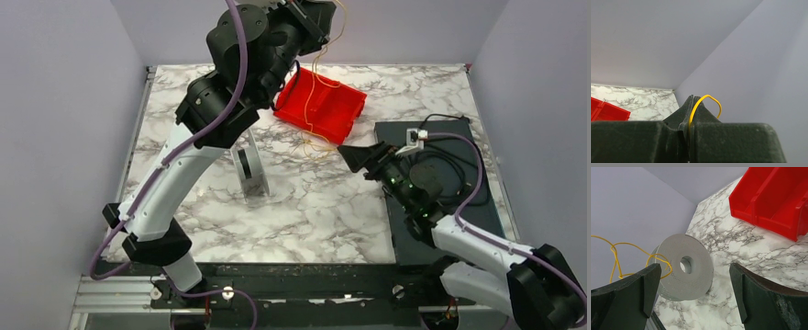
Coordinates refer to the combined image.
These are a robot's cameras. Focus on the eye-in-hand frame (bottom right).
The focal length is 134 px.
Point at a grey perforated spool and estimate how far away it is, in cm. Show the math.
Location: (699, 277)
Opposite edges: (678, 233), (688, 300)
Span in pixels = √((688 − 678)² + (300 − 233)²) = 68 px
True span ≈ 19.4 cm
Distance from the camera = focal length × true span / span in pixels = 134 × 19.4 / 68 = 38.2 cm
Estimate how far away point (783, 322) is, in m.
0.06
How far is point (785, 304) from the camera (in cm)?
5.4
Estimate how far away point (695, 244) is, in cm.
43.8
